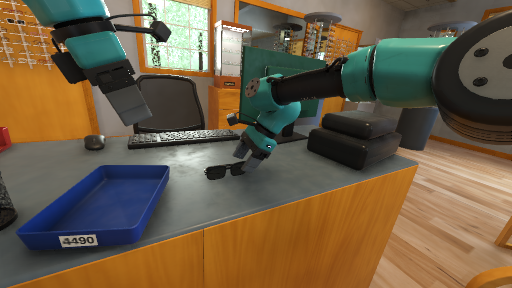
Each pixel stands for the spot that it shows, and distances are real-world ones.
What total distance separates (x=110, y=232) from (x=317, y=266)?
0.656 m

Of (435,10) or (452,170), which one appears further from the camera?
(435,10)

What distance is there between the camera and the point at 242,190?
0.517m

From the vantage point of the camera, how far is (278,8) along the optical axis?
3.194 metres

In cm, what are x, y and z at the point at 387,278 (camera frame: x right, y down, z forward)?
(79.6, 81.4, 117.5)

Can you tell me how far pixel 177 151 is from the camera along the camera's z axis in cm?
71.9

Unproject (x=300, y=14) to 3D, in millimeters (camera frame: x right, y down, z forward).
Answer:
(783, -2278, 3416)

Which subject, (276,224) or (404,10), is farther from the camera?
(404,10)

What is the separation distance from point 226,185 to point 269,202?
130 millimetres

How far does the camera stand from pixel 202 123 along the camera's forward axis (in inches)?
59.11

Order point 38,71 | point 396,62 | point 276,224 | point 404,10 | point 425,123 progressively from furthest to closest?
point 404,10 > point 425,123 > point 38,71 > point 276,224 > point 396,62

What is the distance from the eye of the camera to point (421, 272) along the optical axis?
1.233m

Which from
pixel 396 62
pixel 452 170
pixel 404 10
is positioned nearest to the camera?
pixel 396 62

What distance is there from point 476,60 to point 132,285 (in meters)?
0.575

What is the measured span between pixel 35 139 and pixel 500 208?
17.233 ft

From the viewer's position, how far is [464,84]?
18.4cm

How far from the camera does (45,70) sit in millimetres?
2192

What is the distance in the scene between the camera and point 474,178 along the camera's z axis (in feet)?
8.733

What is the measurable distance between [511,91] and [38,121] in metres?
3.528

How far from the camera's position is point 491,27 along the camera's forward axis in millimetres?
179

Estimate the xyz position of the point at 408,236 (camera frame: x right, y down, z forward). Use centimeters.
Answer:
(119.4, 72.4, 152.1)

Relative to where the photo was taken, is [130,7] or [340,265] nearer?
[340,265]

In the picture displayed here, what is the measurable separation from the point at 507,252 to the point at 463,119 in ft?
7.417
